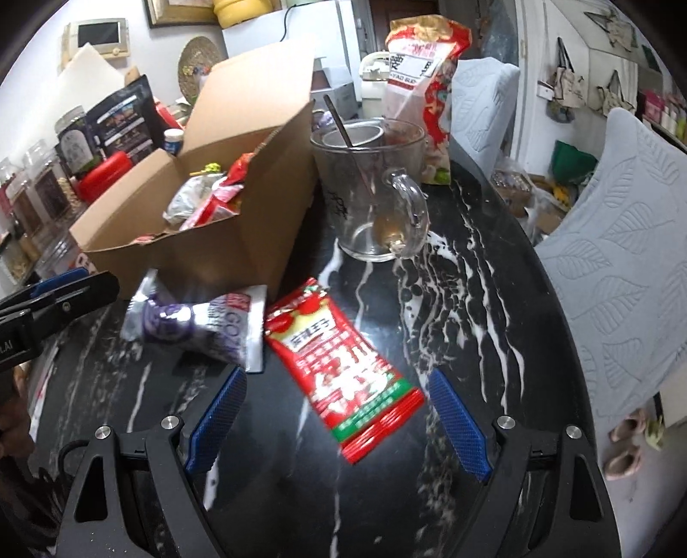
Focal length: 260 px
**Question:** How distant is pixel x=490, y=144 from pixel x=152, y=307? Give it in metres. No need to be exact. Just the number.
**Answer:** 0.63

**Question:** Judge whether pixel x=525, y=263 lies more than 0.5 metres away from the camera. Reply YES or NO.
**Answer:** NO.

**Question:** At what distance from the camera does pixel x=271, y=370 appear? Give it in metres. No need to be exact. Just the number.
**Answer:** 0.18

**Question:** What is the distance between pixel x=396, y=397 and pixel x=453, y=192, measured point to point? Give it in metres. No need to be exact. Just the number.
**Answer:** 0.27

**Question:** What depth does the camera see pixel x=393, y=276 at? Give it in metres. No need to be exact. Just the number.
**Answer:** 0.22

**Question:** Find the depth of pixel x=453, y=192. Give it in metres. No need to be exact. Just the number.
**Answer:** 0.30

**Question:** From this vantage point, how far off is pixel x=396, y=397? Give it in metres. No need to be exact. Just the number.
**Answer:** 0.15

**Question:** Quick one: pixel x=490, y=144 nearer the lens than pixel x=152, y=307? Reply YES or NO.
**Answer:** NO.

